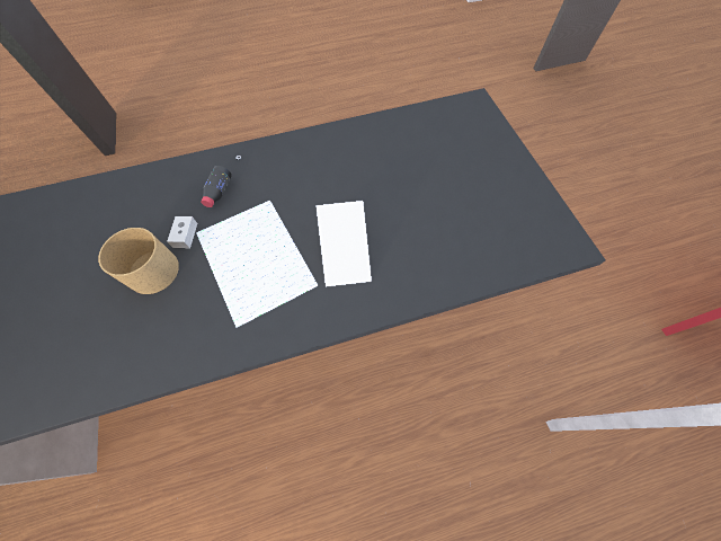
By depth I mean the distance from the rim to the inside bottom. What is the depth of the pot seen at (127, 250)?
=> ~10.2 cm
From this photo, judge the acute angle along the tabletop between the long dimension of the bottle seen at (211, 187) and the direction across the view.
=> ~78 degrees
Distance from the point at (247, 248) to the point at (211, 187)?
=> ~19.6 cm
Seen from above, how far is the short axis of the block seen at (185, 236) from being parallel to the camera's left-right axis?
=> ~4 degrees
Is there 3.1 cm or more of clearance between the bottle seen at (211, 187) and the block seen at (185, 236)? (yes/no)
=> yes
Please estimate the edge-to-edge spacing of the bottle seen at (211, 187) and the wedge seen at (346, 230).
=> ~29.0 cm
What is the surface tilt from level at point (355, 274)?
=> ~31 degrees
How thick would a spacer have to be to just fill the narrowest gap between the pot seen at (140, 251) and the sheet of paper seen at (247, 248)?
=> ~6.7 cm
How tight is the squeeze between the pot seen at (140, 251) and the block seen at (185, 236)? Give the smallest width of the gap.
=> ~1.3 cm
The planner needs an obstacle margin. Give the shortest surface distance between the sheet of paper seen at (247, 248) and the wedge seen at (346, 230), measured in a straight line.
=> ~1.8 cm
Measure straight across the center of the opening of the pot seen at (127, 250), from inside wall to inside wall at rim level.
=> ~11.7 cm
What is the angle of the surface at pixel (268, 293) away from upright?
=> ~90 degrees
